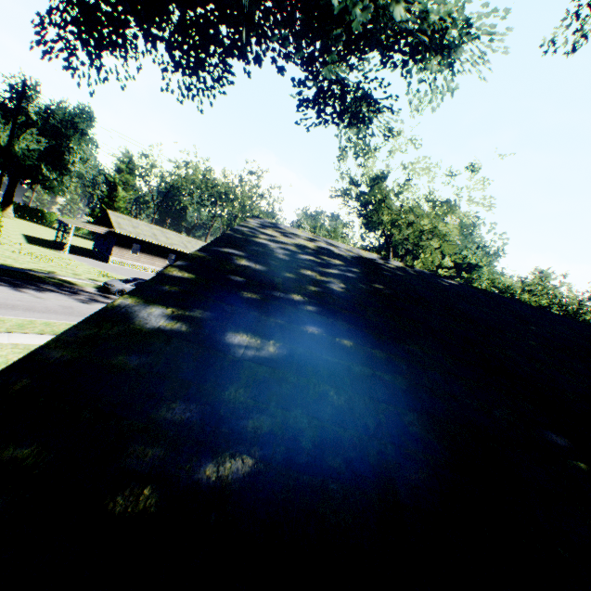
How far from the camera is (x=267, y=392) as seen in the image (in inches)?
73.9

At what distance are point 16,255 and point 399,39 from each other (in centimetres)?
3550

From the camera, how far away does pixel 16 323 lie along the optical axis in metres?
12.9

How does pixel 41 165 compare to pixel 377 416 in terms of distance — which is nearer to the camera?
pixel 377 416

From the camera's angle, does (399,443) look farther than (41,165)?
No

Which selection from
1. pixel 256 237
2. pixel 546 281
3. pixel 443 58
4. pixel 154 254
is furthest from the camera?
pixel 546 281

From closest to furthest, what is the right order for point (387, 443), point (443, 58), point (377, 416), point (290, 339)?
point (387, 443)
point (377, 416)
point (290, 339)
point (443, 58)

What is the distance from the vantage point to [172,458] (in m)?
1.33

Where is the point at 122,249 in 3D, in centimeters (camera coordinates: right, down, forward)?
(-2291, -610, 3916)

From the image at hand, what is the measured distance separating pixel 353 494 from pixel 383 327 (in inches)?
84.2

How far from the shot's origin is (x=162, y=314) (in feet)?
7.55

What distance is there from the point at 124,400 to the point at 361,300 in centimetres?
301

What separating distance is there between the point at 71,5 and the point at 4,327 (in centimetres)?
1811

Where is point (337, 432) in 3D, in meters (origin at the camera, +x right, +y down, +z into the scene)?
(0.25, 0.81, 1.75)

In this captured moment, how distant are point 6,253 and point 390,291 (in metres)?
34.6

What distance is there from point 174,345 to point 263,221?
16.5ft

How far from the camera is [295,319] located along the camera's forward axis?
2876 millimetres

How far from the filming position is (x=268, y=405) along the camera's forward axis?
178cm

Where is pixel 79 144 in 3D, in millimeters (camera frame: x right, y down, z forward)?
(-40723, -28442, 55894)

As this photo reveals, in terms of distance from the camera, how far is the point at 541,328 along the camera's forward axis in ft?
17.8

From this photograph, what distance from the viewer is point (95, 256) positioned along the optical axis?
41.6 m

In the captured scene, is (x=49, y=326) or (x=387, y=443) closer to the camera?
(x=387, y=443)

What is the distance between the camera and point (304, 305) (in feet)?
10.6
